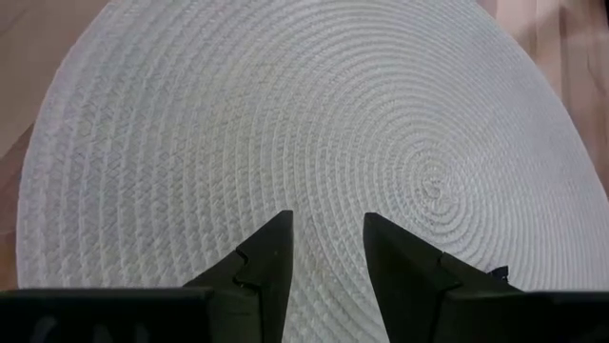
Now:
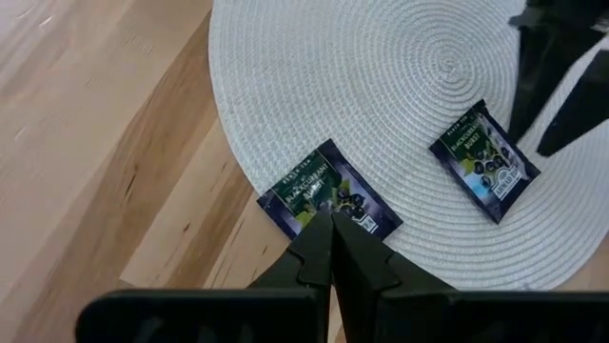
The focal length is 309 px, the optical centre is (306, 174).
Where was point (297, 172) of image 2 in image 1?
out of view
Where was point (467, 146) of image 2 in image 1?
hidden
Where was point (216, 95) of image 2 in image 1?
hidden
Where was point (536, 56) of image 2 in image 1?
moved
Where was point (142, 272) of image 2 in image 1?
out of view
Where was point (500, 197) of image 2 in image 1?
out of view
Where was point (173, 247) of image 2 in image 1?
out of view
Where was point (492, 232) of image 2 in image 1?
out of view
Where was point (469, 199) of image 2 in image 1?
out of view
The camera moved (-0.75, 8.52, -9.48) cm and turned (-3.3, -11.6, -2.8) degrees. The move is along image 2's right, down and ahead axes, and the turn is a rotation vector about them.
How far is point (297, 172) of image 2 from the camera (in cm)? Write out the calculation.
In image 1: out of view, so can't triangulate
Depth by eye: about 20.8 cm
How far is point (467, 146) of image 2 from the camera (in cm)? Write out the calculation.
In image 1: hidden, so can't triangulate
Depth by eye: about 23.9 cm
